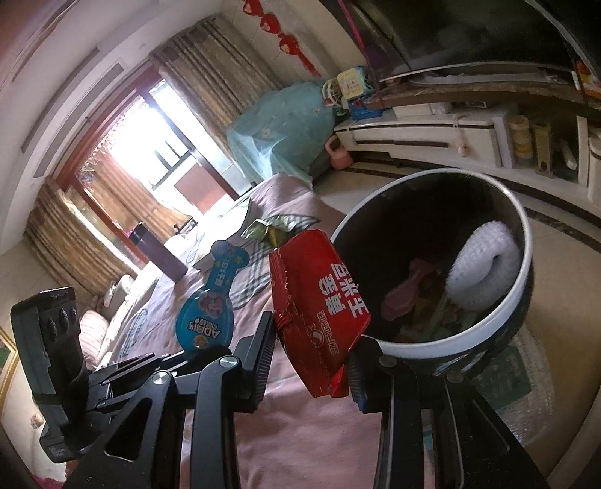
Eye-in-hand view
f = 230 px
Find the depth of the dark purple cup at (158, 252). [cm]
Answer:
Looks like 53.6 centimetres.
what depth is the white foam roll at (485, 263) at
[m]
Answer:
It's roughly 0.144 metres from the lens.
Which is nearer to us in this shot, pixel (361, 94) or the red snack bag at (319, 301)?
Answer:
The red snack bag at (319, 301) is in front.
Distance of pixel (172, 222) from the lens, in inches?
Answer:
The camera is 131.4 inches from pixel (172, 222).
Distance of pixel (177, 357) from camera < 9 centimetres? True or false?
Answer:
False
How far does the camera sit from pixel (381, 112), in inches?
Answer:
42.3 inches or so.
